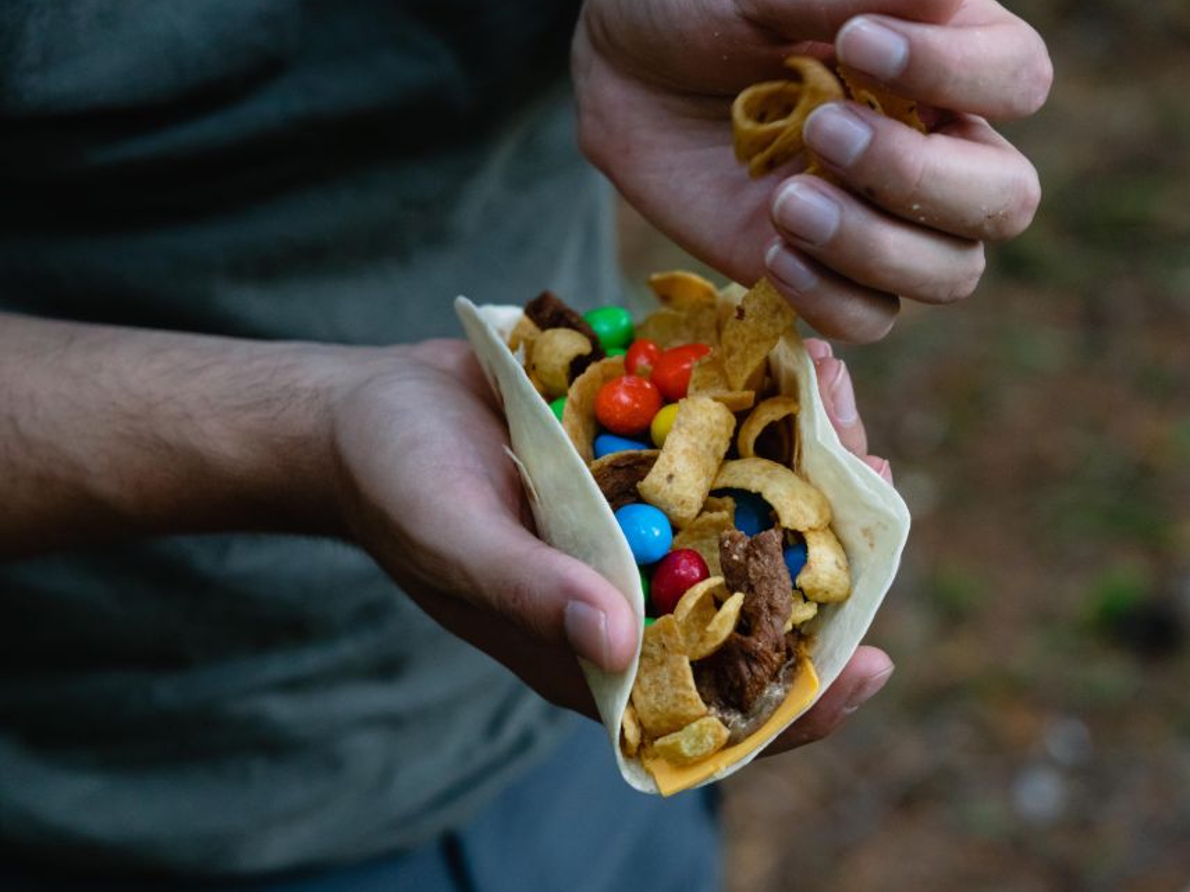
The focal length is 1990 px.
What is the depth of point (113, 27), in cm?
50.1
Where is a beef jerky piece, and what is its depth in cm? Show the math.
Location: (755, 624)
Endpoints: (735, 709), (766, 530)
Size in the image = sqrt((766 - 735)^2 + (709 - 530)^2) = 182 px
Physical size: about 4.1 cm
Depth = focal length * physical size / size in the image = 1990 * 4.1 / 182 = 44.8 cm
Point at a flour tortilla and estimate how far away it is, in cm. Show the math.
Location: (613, 561)
Endpoints: (455, 308), (878, 607)
Size in the image = sqrt((878 - 455)^2 + (607 - 308)^2) = 518 px
Physical size: about 12.2 cm
Depth = focal length * physical size / size in the image = 1990 * 12.2 / 518 = 46.9 cm
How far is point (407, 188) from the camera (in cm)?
56.4
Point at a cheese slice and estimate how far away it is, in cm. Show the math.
Location: (743, 747)
Endpoints: (659, 792), (820, 685)
Size in the image = sqrt((820 - 659)^2 + (792 - 685)^2) = 193 px
Physical size: about 4.3 cm
Depth = focal length * physical size / size in the image = 1990 * 4.3 / 193 = 44.3 cm
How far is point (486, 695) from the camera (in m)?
0.590
